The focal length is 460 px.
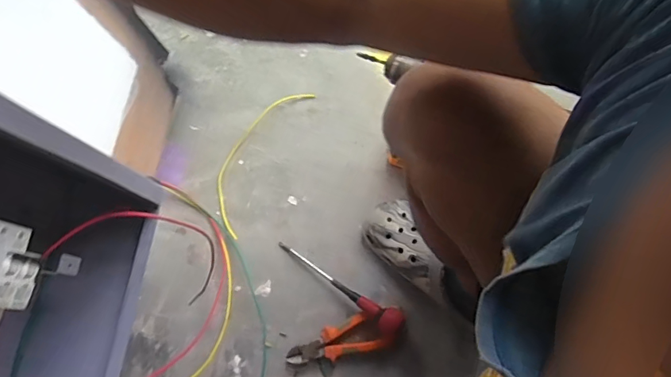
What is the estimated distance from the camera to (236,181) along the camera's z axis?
2.504 feet

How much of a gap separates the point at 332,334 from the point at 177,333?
234mm

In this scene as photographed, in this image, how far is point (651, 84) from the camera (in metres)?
0.195

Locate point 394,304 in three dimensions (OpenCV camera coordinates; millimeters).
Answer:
(92, 180, 714)

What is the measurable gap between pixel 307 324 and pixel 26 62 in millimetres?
513

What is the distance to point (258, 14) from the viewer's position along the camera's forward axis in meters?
0.305

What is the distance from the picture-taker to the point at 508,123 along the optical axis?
0.342 meters

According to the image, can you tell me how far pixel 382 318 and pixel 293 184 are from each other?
0.260m

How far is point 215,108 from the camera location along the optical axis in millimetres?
808

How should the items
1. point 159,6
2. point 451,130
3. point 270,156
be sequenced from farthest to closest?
1. point 270,156
2. point 451,130
3. point 159,6

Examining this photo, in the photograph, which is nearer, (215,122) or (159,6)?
(159,6)

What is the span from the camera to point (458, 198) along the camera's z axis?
37.1 cm

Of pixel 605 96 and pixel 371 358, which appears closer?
pixel 605 96

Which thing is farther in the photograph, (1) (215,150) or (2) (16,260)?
(1) (215,150)

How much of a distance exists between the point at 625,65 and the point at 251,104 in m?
0.676

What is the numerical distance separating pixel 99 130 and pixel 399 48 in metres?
0.489

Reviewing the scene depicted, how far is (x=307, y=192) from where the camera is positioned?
770mm

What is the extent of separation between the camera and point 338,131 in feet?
2.613

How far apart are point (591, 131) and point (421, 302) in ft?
1.730

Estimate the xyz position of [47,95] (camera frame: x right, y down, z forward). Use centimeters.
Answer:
(-36.8, -11.9, 58.9)

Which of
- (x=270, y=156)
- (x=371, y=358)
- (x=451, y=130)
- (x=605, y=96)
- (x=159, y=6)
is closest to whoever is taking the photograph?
(x=605, y=96)

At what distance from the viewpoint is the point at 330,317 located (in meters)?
0.708

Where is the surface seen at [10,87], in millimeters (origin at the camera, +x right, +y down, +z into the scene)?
(-394, -123, 557)
